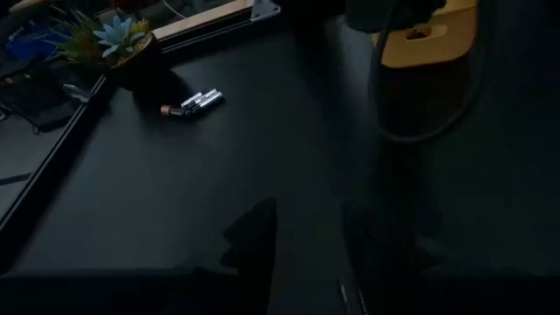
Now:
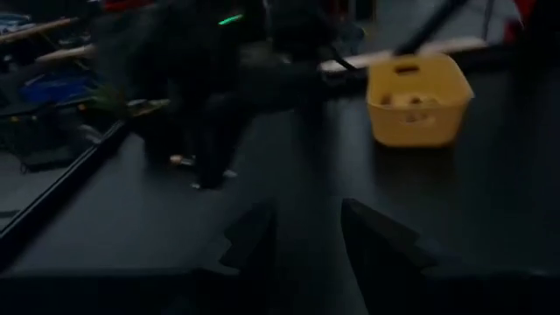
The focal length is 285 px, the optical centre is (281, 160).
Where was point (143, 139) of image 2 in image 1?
[130, 91]
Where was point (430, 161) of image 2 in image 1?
[442, 80]
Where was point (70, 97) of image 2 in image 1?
[57, 49]
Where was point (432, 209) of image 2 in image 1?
[443, 137]
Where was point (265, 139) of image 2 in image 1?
[257, 75]
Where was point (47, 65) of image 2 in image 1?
[24, 13]
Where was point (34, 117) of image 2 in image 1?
[28, 76]
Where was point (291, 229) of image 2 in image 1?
[292, 174]
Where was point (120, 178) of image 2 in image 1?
[115, 137]
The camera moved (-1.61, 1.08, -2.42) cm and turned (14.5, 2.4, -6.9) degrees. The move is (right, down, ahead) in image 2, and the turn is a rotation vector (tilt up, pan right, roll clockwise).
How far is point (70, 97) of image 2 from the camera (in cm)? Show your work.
Same point in image 1: (57, 49)
Lens distortion: small
With the camera's turn undone = (57, 49) rotated by (-14.5, -2.4, 6.9) degrees = (65, 99)
Disparity in x = 65 - 70 = -5 px, too small to triangulate
Depth by eye ≈ 212.9 cm
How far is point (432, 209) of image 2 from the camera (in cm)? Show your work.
Same point in image 1: (443, 137)
Lens distortion: small
With the camera's turn undone = (443, 137) rotated by (-14.5, -2.4, 6.9) degrees = (428, 228)
Disparity in y = 228 - 209 = 19 px
Pixels from centre = 228 - 160 = 68 px
Depth = (focal length · move down - pixels from centre · move ahead) / disparity = (285 · 1.08 - 68 · (-2.42)) / 19 = (307.8 - (-164.56)) / 19 = 472.36 / 19 = 24.9 cm
